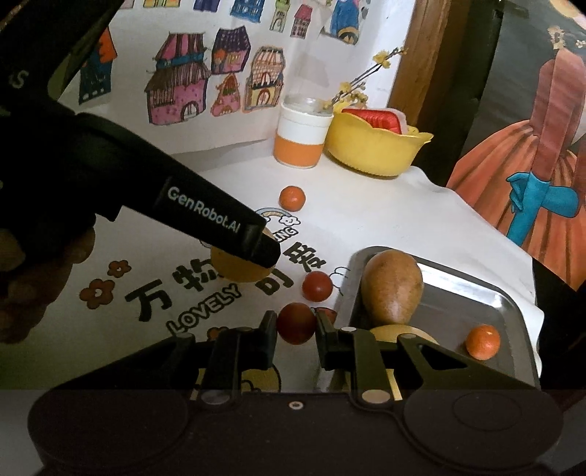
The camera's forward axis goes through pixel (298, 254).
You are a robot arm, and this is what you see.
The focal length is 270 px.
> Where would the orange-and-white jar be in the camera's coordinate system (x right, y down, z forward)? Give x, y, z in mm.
(6, -167, 394)
